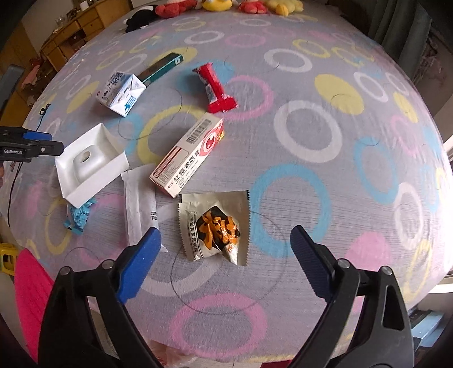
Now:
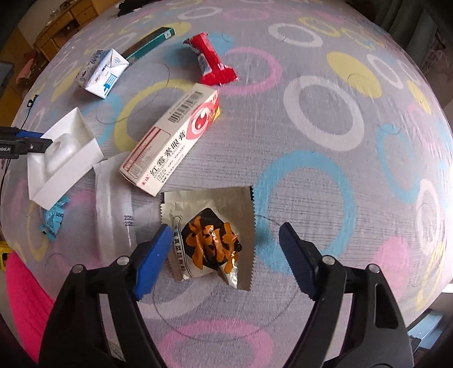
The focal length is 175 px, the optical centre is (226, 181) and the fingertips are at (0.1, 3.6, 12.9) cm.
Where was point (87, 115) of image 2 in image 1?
[110, 131]
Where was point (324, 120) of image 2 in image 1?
[306, 138]
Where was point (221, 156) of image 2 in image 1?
[224, 169]
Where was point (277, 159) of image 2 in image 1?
[267, 170]
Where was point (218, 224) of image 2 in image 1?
[223, 216]
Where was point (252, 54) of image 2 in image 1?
[250, 82]
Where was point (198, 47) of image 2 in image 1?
[205, 78]
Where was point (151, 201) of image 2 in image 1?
[171, 202]
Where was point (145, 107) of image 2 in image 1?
[163, 128]
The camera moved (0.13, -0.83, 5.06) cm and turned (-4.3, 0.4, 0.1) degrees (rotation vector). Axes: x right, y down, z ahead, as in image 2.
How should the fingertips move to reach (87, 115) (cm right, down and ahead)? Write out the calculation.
Same point in image 1: (110, 131)
Lens distortion: too large to triangulate
Depth: about 17.5 cm
Right of the camera: about -19.8 cm
Down from the camera: about -9.4 cm
From the fingertips = (right, down, depth) - fingertips = (-19.8, -9.4, 17.5) - (0.1, 3.6, 12.9) = (-19.9, -13.0, 4.6) cm
Between the fingers? no
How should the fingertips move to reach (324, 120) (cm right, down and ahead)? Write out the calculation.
Same point in image 1: (306, 138)
Lens distortion: too large to triangulate
Depth: about 15.3 cm
Right of the camera: about 10.1 cm
Down from the camera: about -6.4 cm
From the fingertips = (right, down, depth) - fingertips = (10.1, -6.4, 15.3) - (0.1, 3.6, 12.9) = (10.0, -10.0, 2.4) cm
Between the fingers? no
